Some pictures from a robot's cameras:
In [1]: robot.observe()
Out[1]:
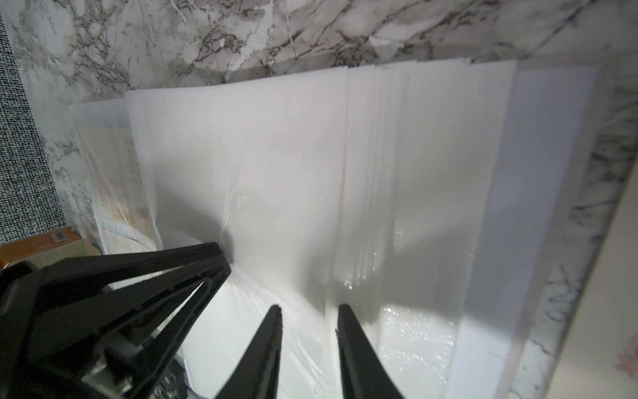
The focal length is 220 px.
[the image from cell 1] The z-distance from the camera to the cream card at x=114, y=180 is two hundred thirty-eight millimetres.
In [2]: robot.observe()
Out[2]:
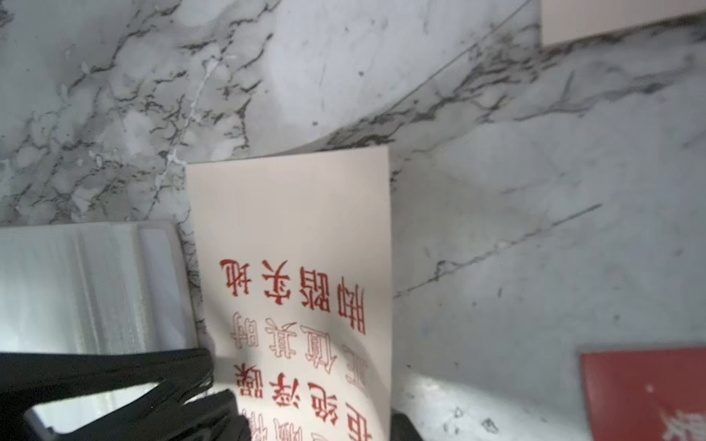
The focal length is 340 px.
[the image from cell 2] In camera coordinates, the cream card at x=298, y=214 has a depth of one hundred nineteen millimetres.
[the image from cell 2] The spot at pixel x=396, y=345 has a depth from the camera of one hundred thirteen millimetres.
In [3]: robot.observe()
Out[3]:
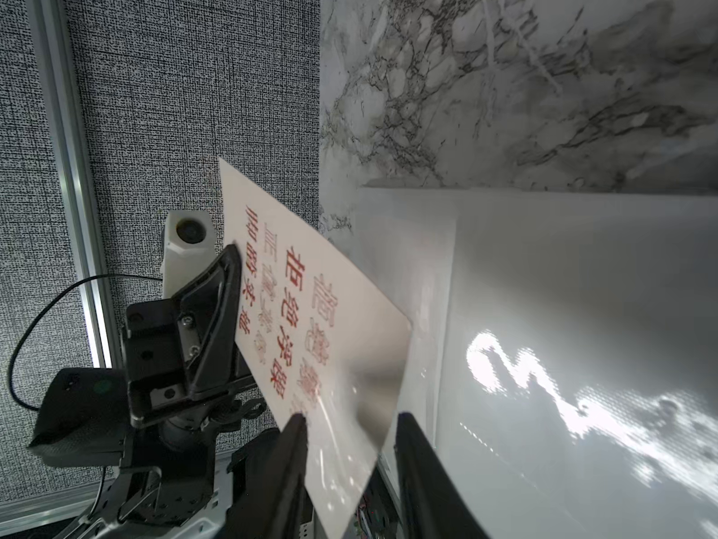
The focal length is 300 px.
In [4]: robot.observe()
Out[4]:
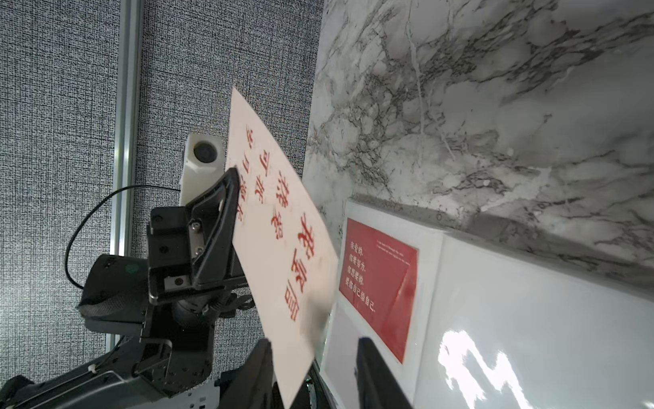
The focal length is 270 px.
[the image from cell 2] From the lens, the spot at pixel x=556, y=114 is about ninety-two millimetres away.
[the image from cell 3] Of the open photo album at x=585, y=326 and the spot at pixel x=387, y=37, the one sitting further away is the spot at pixel x=387, y=37.
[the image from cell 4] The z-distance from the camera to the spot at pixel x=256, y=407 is seventy-two millimetres.
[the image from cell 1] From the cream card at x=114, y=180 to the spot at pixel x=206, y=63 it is one hundred eighty-three millimetres.
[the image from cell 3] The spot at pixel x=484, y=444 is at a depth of one hundred seventy-one millimetres.
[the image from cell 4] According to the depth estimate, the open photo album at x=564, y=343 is one hundred thirty-eight millimetres from the camera.
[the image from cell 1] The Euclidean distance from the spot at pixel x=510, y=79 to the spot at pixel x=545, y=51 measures ten millimetres.
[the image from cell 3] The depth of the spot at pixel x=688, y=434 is ninety-two millimetres.
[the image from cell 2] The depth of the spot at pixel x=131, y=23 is one hundred thirty-three millimetres.
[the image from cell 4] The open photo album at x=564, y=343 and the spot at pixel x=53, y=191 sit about seven hundred ninety-one millimetres from each other.
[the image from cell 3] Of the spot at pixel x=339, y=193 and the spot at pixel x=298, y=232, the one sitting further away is the spot at pixel x=339, y=193.
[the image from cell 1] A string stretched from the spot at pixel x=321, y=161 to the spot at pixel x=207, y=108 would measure eighty-six millimetres.
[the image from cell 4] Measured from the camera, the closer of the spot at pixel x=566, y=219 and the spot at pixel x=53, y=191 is the spot at pixel x=566, y=219.
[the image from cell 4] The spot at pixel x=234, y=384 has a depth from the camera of seventy-two millimetres.
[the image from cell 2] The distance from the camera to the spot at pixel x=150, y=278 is one hundred forty-three millimetres.
